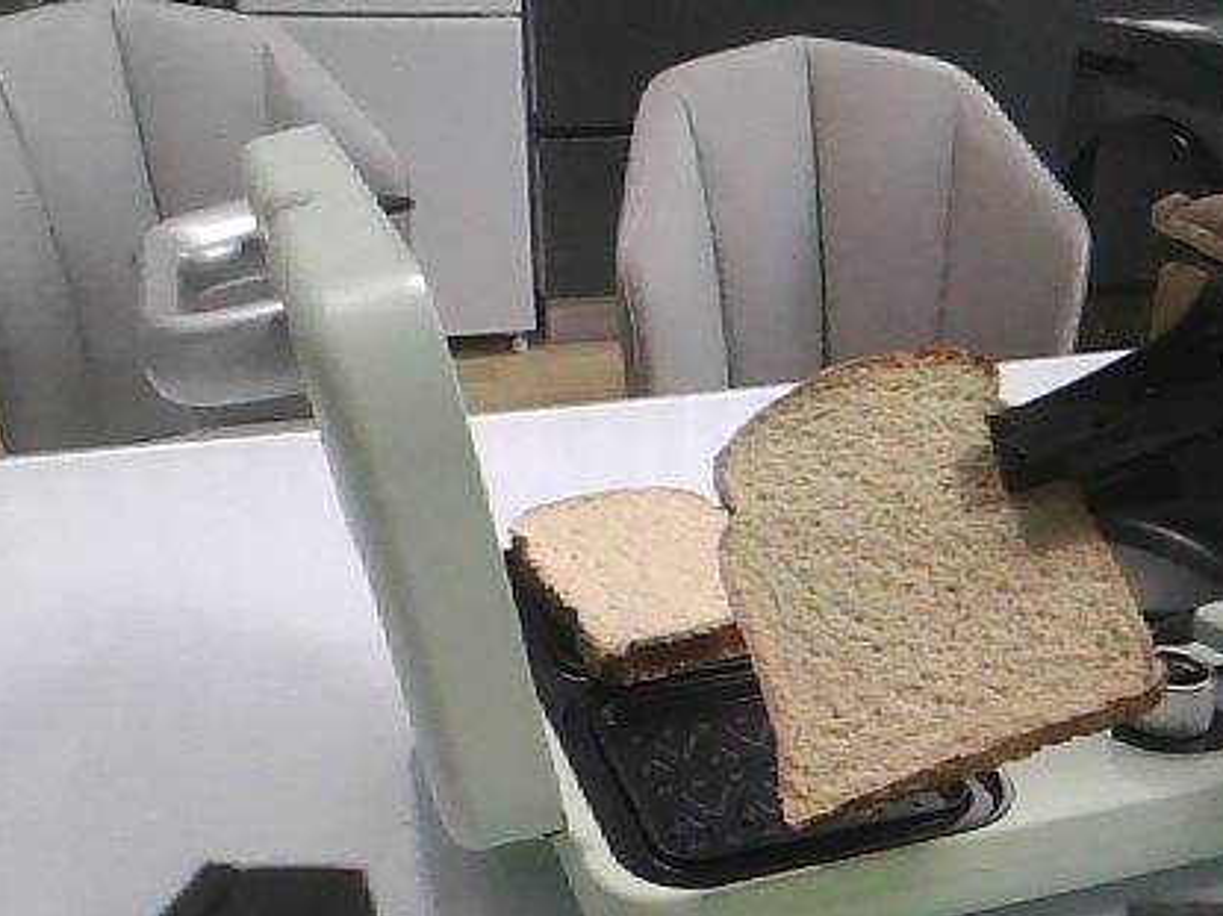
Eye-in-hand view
Not the length, the width: how wide is the bread near (944, 625)? Tell me briefly.
About 9.4 cm, judging by the image.
Depth reading at the bread near (944, 625)? Tell me briefly.
I'd estimate 37.4 cm.
